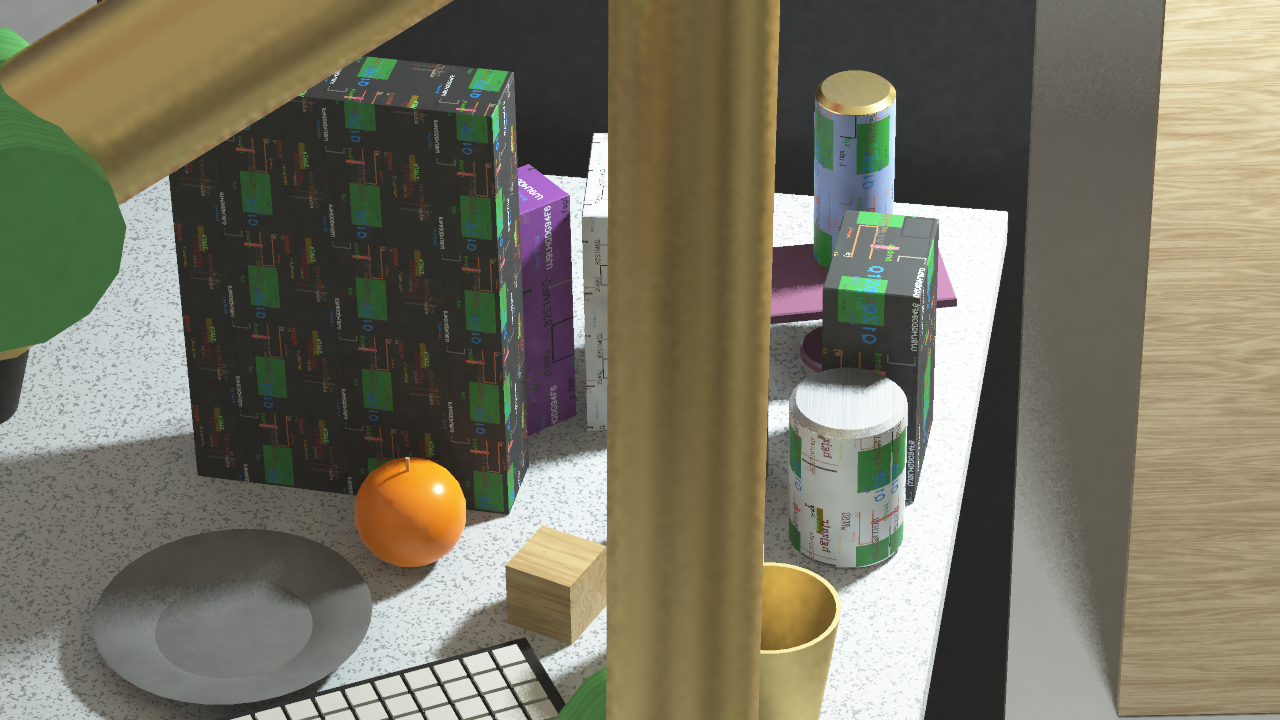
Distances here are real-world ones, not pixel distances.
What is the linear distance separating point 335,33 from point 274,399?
838mm

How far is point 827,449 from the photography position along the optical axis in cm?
259.0

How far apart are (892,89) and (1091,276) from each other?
59.45 inches

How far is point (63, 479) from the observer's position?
273.7cm

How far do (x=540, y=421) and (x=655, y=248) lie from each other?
75.9 centimetres

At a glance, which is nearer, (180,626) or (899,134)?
(180,626)

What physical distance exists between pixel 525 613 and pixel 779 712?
199 mm

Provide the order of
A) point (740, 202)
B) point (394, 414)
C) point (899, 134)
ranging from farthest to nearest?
1. point (899, 134)
2. point (394, 414)
3. point (740, 202)

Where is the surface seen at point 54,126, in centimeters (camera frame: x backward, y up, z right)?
(-185.5, 10.4, -26.0)

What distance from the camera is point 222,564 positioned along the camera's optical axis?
2647mm

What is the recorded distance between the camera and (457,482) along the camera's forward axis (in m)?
2.649

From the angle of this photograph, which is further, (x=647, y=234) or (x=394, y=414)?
(x=394, y=414)

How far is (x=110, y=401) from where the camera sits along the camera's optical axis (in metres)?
2.807

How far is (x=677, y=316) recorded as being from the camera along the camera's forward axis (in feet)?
6.681

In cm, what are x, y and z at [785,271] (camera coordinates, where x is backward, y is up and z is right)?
(-280.2, 5.9, 9.7)

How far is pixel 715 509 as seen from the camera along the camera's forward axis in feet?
6.909

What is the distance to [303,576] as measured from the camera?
2.635 meters
